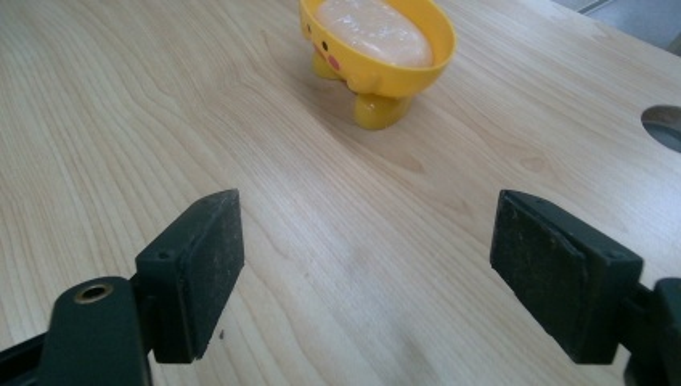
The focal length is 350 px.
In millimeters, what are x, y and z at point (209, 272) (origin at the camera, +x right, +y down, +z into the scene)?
(-29, 18, 78)

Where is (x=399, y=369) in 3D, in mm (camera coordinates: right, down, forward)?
(25, 74, 146)

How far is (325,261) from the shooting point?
6.83 inches

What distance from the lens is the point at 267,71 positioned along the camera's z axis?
261mm

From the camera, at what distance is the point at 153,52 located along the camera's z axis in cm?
27.6

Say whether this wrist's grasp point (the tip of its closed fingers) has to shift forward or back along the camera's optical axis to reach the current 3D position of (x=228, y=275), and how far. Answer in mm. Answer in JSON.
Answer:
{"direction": "back", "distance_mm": 22}

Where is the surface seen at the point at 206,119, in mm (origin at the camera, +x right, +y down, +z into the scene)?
(-89, -48, 231)

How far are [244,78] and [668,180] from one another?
10.96 inches

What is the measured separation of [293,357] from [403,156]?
0.417ft

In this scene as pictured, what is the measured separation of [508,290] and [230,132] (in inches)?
7.19

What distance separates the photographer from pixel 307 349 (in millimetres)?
150

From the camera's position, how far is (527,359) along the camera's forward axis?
0.148m

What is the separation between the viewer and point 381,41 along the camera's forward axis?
19.8 cm

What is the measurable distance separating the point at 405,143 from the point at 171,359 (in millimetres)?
179

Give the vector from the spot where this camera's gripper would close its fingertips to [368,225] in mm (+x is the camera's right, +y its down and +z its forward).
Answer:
(6, 11, 73)

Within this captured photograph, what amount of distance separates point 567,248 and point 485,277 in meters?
0.104

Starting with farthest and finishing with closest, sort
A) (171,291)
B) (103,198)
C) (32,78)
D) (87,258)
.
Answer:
(32,78)
(103,198)
(87,258)
(171,291)

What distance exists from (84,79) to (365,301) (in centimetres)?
26.1

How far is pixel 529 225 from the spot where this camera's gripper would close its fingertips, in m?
0.047

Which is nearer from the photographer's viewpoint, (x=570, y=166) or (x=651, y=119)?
(x=570, y=166)

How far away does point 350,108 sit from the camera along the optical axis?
23.7 centimetres

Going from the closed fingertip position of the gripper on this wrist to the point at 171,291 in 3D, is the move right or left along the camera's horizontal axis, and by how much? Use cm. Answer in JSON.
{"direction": "left", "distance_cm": 4.1}

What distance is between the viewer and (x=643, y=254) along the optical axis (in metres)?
0.176

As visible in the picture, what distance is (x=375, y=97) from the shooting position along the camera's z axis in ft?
0.687

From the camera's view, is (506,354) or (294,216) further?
(294,216)

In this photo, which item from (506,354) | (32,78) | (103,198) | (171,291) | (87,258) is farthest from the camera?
(32,78)
